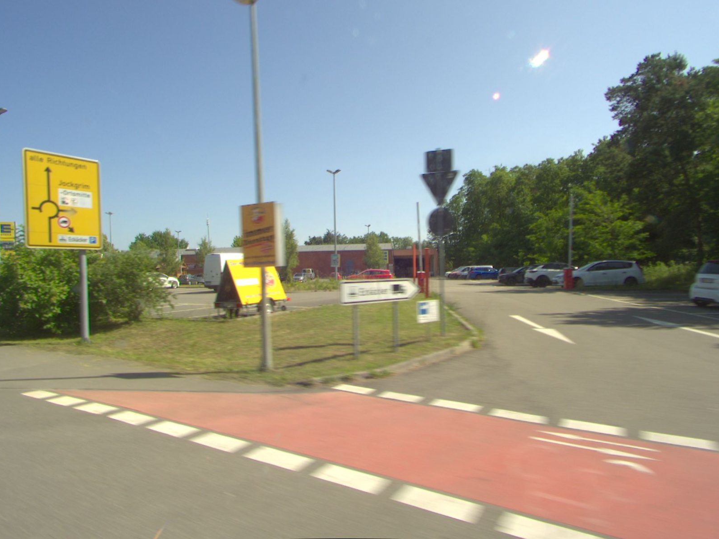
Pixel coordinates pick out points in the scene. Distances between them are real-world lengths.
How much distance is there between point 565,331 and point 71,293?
13.4m

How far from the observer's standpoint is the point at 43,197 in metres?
10.2

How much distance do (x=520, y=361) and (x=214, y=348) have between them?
6335 mm

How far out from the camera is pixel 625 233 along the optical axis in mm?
33002

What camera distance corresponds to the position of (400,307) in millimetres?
15706

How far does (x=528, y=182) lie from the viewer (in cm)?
7063

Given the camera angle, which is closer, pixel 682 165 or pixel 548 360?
pixel 548 360

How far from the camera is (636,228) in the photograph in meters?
29.8

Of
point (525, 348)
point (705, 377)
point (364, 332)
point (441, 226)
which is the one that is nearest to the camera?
point (705, 377)

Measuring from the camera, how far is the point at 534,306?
1590cm

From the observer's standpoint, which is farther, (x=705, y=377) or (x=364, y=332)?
(x=364, y=332)

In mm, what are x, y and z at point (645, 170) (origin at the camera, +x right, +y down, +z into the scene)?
(15657, -5258, 24951)

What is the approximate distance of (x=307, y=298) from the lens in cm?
2174

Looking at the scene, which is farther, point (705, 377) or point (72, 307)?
point (72, 307)

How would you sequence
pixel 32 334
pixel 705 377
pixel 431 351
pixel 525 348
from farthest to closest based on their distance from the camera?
pixel 32 334 > pixel 525 348 > pixel 431 351 > pixel 705 377

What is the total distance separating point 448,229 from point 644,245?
27.6 metres

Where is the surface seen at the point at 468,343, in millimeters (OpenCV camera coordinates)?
(2095, 1379, 8605)

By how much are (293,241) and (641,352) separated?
30905mm

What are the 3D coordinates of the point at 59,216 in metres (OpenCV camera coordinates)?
(-7.28, -1.24, 10.46)

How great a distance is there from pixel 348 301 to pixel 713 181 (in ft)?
75.0

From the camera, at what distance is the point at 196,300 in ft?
70.9

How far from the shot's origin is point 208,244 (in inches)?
1693

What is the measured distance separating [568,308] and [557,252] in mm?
40589
